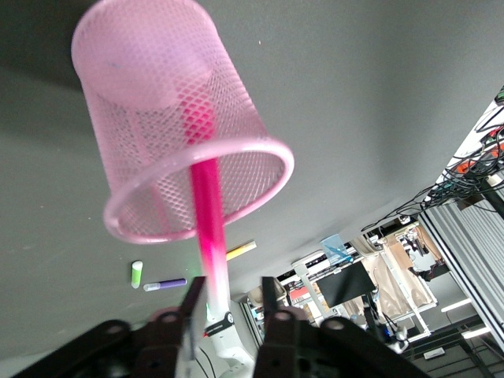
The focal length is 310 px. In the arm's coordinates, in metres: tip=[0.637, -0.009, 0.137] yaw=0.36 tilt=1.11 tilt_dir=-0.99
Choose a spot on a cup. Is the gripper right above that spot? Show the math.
Cup: pixel (142, 118)
Going straight down, the gripper lands at: (229, 294)
Error right in the image ≈ -0.003 m
Error up in the image ≈ 0.083 m
Image right, in the arm's axes = (cos(yaw), sin(yaw)) = (cos(0.36), sin(0.36)) = (0.936, 0.352)
Image up, in the arm's axes = (-sin(yaw), cos(yaw)) = (-0.352, 0.936)
Move = error right × image right + error up × image up = -0.003 × (0.936, 0.352) + 0.083 × (-0.352, 0.936) = (-0.032, 0.077) m
Goal = tip + move = (0.637, -0.009) + (-0.032, 0.077) = (0.605, 0.068) m
Length of the move = √((-0.032)² + 0.077²) = 0.083 m
Lined up (within 0.02 m)? 0.083 ≥ 0.02, so no
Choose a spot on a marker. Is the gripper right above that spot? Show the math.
Marker: pixel (206, 213)
Going straight down, the gripper lands at: (229, 294)
Error right in the image ≈ 0.005 m, ignoring height (the point only appears left of the landing spot because of the viewpoint)
Error up in the image ≈ 0.050 m
Image right, in the arm's axes = (cos(yaw), sin(yaw)) = (cos(0.36), sin(0.36)) = (0.936, 0.352)
Image up, in the arm's axes = (-sin(yaw), cos(yaw)) = (-0.352, 0.936)
Move = error right × image right + error up × image up = 0.005 × (0.936, 0.352) + 0.050 × (-0.352, 0.936) = (-0.013, 0.049) m
Goal = tip + move = (0.637, -0.009) + (-0.013, 0.049) = (0.624, 0.040) m
Length of the move = √((-0.013)² + 0.049²) = 0.051 m
Lined up (within 0.02 m)? 0.051 ≥ 0.02, so no
